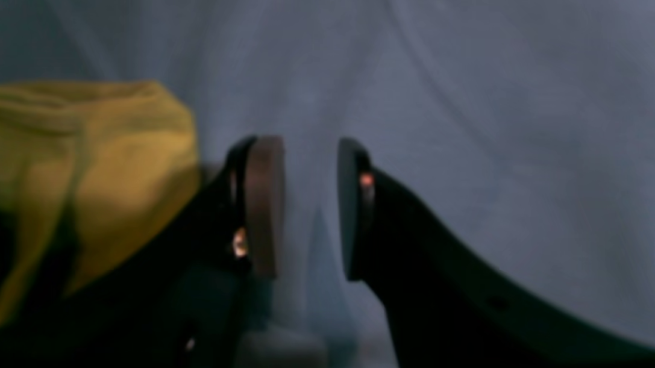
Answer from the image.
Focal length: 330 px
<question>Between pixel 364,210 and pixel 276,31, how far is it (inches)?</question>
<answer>It's about 4.2 in.</answer>
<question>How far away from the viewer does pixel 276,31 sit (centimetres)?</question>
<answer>15.0 cm.</answer>
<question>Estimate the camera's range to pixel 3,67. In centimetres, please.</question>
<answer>16.6 cm or so.</answer>
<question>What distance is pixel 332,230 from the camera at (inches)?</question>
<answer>I'd say 5.7 in.</answer>
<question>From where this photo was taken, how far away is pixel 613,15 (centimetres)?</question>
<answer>It's 13.7 cm away.</answer>
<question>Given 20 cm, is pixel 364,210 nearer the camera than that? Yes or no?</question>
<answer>yes</answer>
